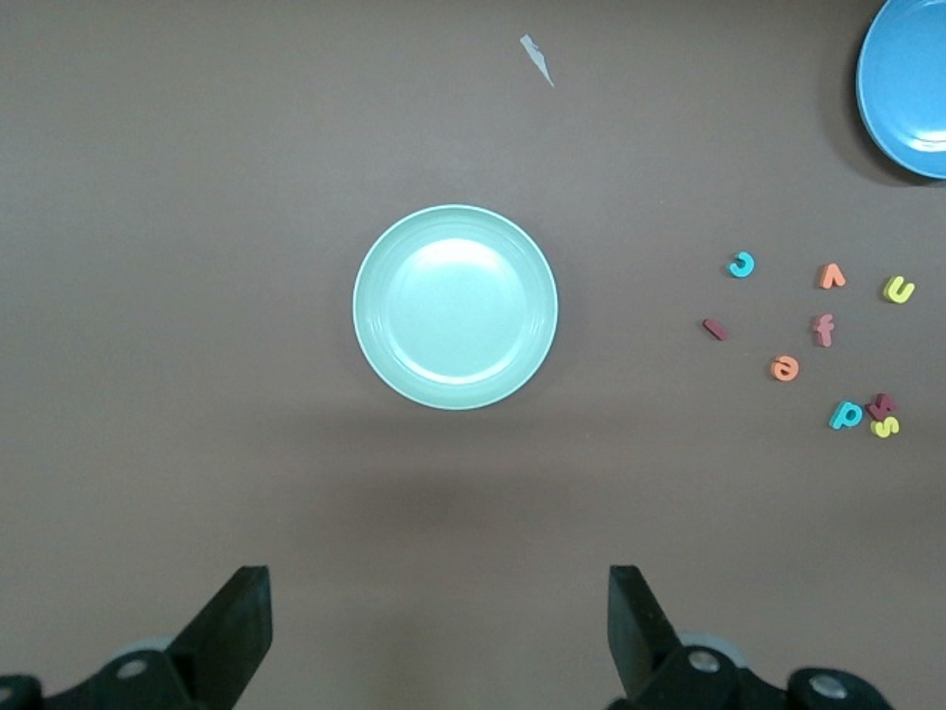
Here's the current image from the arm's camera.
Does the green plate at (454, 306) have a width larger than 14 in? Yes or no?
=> No.
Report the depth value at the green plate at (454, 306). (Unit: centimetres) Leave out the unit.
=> 57
